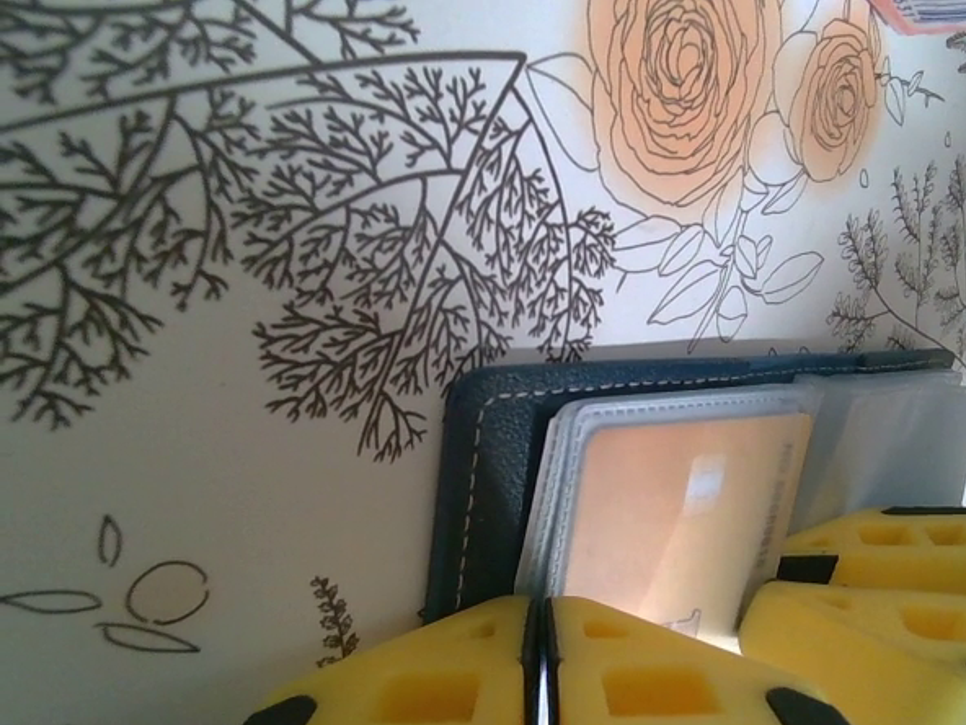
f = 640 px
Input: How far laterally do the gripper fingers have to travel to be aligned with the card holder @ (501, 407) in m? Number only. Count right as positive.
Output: -0.005
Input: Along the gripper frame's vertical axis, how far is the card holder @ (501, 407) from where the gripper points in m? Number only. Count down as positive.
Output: -0.035
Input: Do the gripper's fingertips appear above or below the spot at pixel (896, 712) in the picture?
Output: above
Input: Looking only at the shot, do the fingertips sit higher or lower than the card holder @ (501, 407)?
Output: lower
